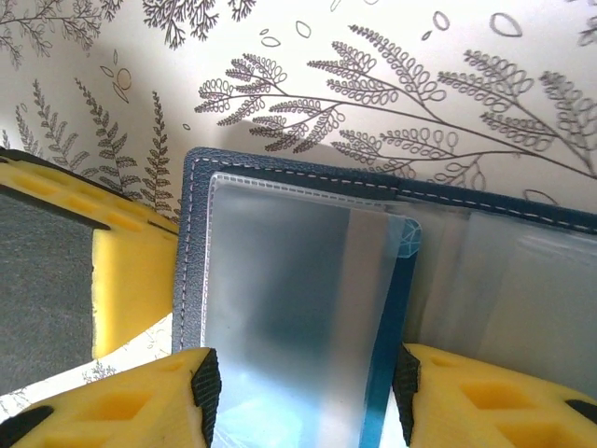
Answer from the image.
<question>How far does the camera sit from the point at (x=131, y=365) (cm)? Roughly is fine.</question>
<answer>I'd say 16 cm.</answer>
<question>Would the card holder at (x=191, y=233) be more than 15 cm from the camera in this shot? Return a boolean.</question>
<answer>false</answer>
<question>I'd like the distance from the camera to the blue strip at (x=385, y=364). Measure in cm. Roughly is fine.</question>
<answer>It's about 9 cm away.</answer>
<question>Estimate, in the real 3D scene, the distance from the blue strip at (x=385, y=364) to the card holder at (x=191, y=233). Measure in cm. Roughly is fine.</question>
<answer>roughly 6 cm</answer>
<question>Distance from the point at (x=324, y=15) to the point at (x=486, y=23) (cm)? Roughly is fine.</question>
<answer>About 4 cm.</answer>
